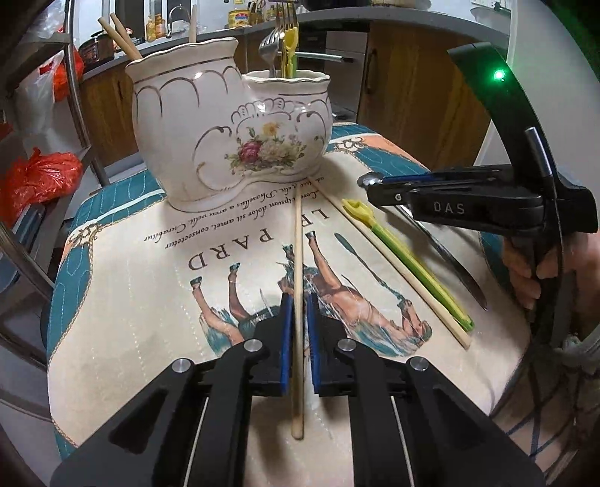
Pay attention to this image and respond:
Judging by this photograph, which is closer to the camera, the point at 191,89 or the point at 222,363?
the point at 222,363

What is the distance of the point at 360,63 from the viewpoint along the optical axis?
51.4 centimetres

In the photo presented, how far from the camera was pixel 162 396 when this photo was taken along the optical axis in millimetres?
51

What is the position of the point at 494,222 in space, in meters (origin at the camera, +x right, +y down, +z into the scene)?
(0.094, -0.011, 0.080)

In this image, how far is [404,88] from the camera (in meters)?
0.446

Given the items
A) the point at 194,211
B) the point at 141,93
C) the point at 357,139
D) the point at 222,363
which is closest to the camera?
the point at 222,363

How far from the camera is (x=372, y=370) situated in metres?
0.064

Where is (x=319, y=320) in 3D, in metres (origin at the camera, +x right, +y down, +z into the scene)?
(0.010, 0.033, 0.097)

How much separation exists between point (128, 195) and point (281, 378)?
234 millimetres

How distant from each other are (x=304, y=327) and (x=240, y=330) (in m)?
0.035

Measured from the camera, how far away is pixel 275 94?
0.146 m

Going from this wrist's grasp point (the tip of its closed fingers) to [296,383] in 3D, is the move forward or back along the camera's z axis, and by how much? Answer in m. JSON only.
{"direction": "back", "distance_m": 0.032}

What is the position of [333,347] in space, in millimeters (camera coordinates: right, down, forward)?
(14, 38, 80)

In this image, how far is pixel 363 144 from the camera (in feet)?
0.910

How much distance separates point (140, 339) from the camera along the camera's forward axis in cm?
10.6

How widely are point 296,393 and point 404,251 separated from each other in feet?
0.384

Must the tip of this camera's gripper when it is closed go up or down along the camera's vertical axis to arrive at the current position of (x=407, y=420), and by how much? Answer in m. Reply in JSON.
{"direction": "down", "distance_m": 0.019}

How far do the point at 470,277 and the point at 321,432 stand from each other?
0.507ft

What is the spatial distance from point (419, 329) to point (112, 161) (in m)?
1.774

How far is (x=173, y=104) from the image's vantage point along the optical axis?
0.349 feet

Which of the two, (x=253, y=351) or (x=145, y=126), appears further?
(x=145, y=126)

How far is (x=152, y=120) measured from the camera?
0.109 meters

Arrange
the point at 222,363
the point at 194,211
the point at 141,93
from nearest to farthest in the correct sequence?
the point at 222,363, the point at 141,93, the point at 194,211

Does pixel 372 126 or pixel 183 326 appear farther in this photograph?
pixel 372 126

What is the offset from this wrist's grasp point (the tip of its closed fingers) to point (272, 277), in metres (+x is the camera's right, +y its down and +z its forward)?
(-0.015, -0.015, 0.012)

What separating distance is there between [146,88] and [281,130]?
0.107 meters

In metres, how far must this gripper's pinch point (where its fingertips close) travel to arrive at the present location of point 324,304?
0.016
